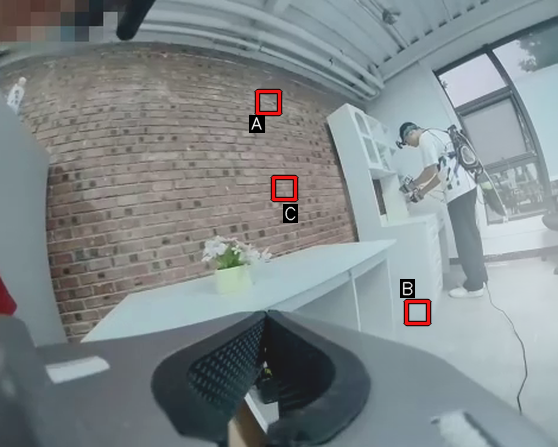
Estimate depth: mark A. About 1.33 m
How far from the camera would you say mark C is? About 1.27 m
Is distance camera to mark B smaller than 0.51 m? No
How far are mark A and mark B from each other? About 2.07 m
